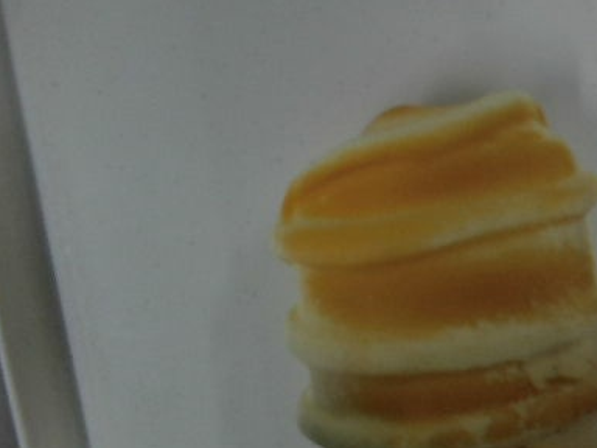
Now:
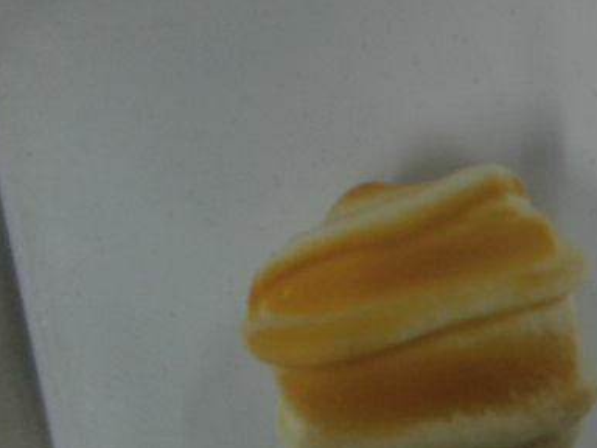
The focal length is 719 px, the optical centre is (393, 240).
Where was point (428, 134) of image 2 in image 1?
[443, 67]
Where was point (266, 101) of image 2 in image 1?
[286, 34]
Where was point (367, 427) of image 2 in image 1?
[390, 332]
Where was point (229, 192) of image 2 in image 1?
[249, 123]
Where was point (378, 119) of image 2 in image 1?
[395, 51]
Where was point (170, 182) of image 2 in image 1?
[192, 113]
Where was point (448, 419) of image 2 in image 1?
[466, 324]
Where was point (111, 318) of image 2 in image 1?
[133, 246]
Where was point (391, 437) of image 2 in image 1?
[412, 342]
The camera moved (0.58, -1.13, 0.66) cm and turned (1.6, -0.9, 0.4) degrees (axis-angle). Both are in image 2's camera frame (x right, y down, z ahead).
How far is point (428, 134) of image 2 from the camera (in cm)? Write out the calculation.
Match in image 1: (443, 67)
Lens distortion: small
Corrected for the turn = (443, 67) rotated by (-1.6, 0.9, -0.4) degrees = (453, 88)
Disparity in y = 88 - 134 = -46 px
Pixels from centre = 88 - 240 = -152 px
Depth = (focal length * move down - pixels from centre * move ahead) / disparity = (719 * (-1.13) - (-152) * 0.66) / (-46) = (-812.47 - (-100.32)) / (-46) = -712.15 / (-46) = 15.5 cm
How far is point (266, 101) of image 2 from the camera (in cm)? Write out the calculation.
Match in image 1: (286, 34)
Lens distortion: small
Corrected for the turn = (286, 34) rotated by (-1.6, 0.9, -0.4) degrees = (297, 57)
Disparity in y = 57 - 101 = -44 px
Pixels from centre = 57 - 240 = -183 px
Depth = (focal length * move down - pixels from centre * move ahead) / disparity = (719 * (-1.13) - (-183) * 0.66) / (-44) = (-812.47 - (-120.78)) / (-44) = -691.69 / (-44) = 15.7 cm
